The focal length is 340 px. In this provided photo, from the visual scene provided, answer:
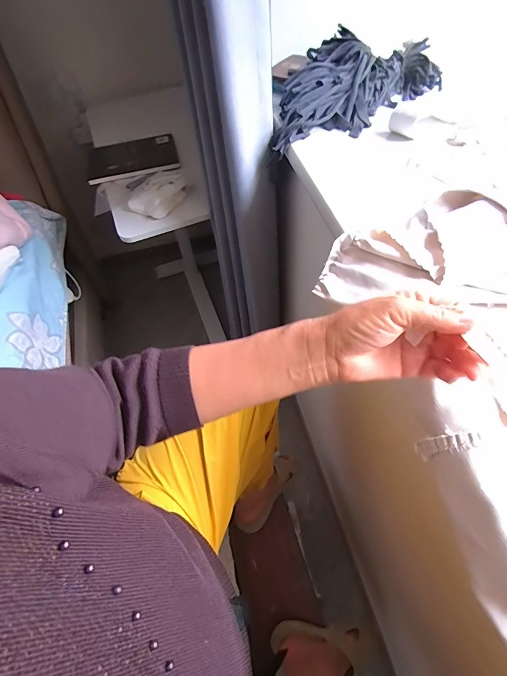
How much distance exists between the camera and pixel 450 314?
0.852 ft

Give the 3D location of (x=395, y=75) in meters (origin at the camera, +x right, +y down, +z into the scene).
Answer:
(0.271, -0.501, 0.655)

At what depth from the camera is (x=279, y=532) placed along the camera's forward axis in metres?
0.84

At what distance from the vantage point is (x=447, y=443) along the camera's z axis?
12.59 inches

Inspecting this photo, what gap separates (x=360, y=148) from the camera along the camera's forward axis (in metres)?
0.60

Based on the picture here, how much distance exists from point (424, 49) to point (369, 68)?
15.7 cm

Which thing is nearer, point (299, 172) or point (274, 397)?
point (274, 397)

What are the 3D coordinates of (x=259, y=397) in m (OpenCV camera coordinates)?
(0.005, 0.055, 0.317)

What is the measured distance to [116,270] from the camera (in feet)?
5.42

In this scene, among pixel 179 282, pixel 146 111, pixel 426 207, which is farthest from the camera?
pixel 179 282

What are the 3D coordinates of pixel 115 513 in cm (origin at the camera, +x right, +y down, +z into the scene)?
(-10.3, 13.2, 25.7)

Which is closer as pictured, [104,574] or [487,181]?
[104,574]

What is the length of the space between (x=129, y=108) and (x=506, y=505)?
4.787ft

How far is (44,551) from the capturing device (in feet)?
0.65

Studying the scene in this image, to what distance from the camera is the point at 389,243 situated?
0.42 metres

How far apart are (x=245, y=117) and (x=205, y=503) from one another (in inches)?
24.36

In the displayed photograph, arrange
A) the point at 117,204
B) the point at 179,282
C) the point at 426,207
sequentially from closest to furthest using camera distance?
the point at 426,207, the point at 117,204, the point at 179,282

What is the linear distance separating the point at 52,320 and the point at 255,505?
0.74 metres

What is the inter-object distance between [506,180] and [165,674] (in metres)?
0.71

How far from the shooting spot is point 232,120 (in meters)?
0.56

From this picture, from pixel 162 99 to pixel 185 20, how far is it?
2.657 ft

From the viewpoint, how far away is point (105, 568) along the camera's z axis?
0.23 m

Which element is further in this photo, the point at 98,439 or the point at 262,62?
the point at 262,62
